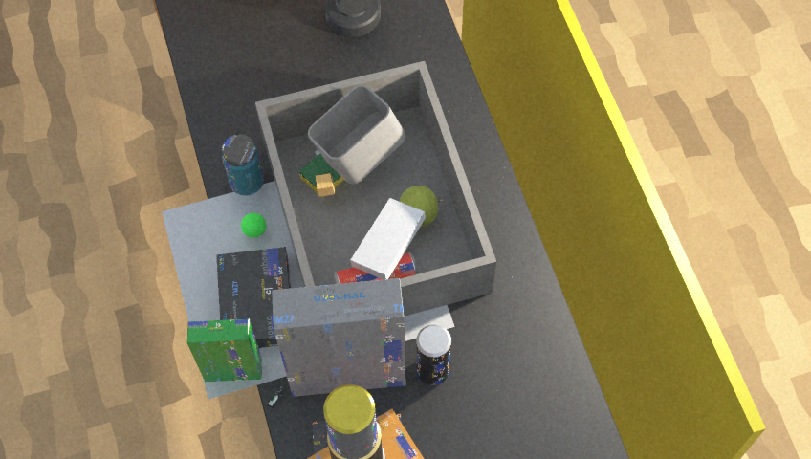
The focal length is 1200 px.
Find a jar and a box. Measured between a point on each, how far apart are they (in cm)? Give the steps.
Jar: at (242, 164), depth ≈ 199.4 cm
Box: at (252, 288), depth ≈ 196.5 cm
Difference across the image ≈ 20.5 cm
Depth difference = 199.4 - 196.5 = 2.9 cm
Distance = √(difference across the image² + depth difference²) = √(20.5² + 2.9²) = 20.7 cm
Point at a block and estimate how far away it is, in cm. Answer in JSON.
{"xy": [324, 185], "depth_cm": 202.7}
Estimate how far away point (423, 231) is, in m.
2.049
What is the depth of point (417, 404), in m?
1.913
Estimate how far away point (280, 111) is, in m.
2.054
